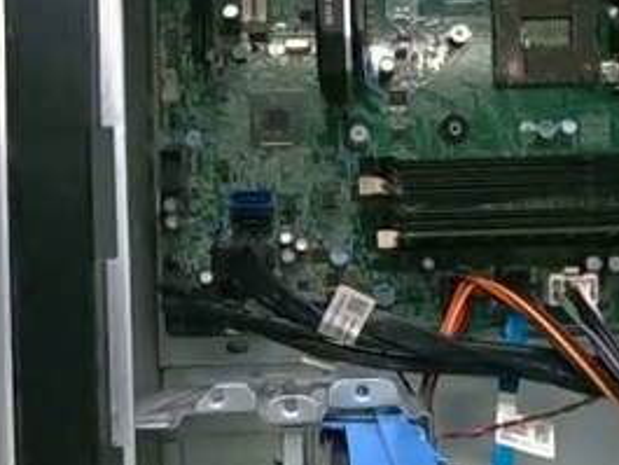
From the lens, the spot at pixel (94, 178) is about 223 mm away.
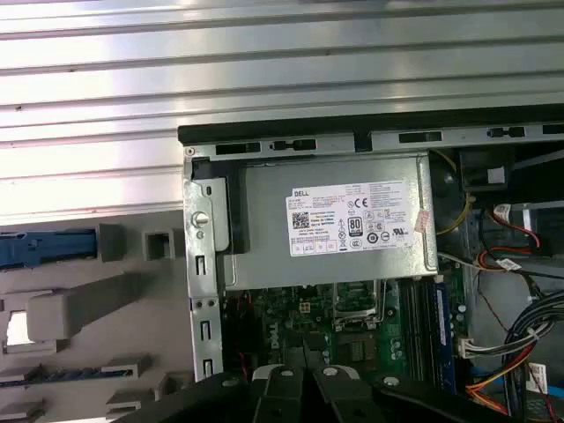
From the lens, the spot at pixel (115, 402) is about 341 mm away.
